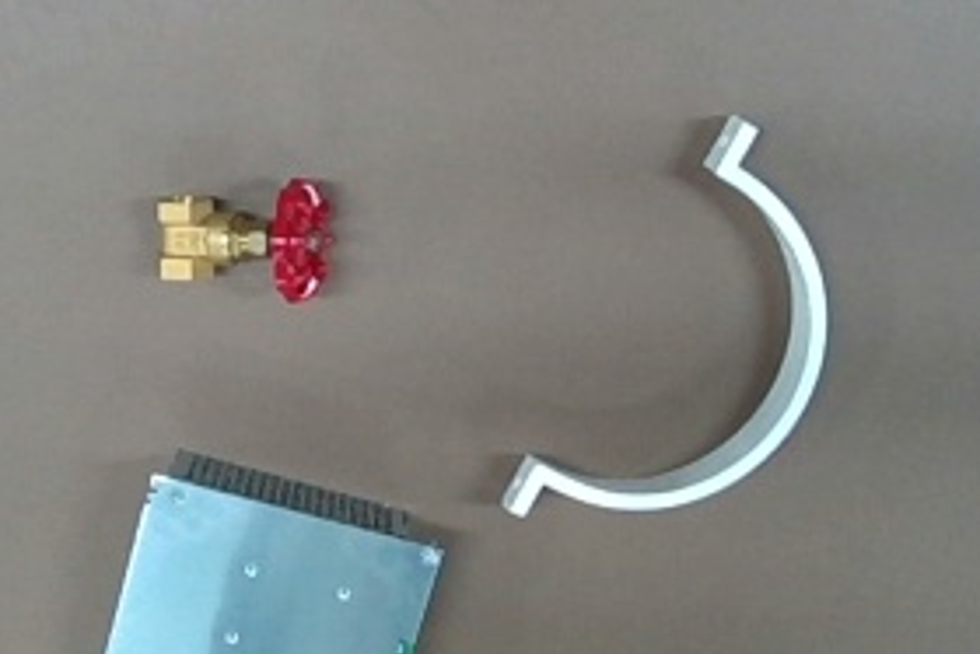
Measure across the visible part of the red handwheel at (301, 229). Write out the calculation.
True size ≈ 5.1 cm
Endpoints: (301, 180), (301, 302)
Size in the image = 302 − 180 = 122 px
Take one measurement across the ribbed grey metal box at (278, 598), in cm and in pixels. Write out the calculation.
True size ≈ 12.9 cm
Endpoints: (129, 561), (418, 633)
Size in the image = √((418 − 129)² + (633 − 561)²) = 298 px
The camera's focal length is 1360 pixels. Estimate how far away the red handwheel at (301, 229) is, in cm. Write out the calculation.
Distance = focal length × true size / size in the image = 1360 × 5.1 / 122 = 56.9 cm
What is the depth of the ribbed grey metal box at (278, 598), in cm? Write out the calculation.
Distance = focal length × true size / size in the image = 1360 × 12.9 / 298 = 58.9 cm
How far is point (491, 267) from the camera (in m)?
0.604
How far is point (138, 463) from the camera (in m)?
0.618
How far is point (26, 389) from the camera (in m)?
0.612
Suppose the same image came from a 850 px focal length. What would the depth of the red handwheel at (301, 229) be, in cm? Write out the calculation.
Distance = focal length × true size / size in the image = 850 × 5.1 / 122 = 35.5 cm
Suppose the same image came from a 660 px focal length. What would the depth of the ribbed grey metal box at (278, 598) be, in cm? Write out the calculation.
Distance = focal length × true size / size in the image = 660 × 12.9 / 298 = 28.6 cm
